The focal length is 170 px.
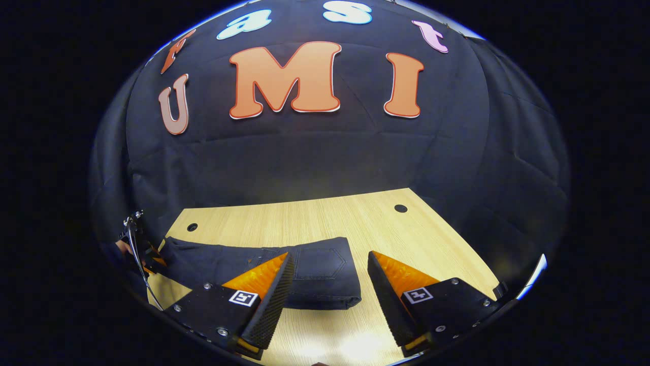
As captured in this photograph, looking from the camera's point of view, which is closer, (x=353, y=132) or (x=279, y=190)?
(x=353, y=132)

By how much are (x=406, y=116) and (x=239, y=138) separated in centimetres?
58.3

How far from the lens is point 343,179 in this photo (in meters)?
0.618

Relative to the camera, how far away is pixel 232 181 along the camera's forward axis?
56.9cm

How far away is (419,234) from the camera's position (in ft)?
1.487

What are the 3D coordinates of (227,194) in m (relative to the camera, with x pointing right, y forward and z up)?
(-0.416, 0.603, -0.035)

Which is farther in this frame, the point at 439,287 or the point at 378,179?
the point at 378,179

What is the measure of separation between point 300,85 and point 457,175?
2.750 ft

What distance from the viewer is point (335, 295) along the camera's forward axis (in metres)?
0.276

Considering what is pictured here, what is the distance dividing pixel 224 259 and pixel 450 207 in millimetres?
1060

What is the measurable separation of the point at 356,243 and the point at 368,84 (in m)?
0.549

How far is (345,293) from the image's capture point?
279 millimetres

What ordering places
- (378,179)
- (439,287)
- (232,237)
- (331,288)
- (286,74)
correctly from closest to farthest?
(439,287) → (331,288) → (286,74) → (232,237) → (378,179)

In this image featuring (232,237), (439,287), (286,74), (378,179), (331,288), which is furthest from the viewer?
(378,179)

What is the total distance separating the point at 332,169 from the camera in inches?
23.00

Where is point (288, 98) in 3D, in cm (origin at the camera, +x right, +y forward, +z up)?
(-11.2, 40.9, 29.5)

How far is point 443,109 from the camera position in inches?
18.31

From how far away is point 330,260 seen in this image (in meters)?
0.372

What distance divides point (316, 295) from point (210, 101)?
697 mm

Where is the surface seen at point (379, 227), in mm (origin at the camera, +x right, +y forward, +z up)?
(173, 496, -150)

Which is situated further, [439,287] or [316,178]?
[316,178]

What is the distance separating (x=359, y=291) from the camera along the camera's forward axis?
0.285m

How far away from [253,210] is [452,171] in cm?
93.5
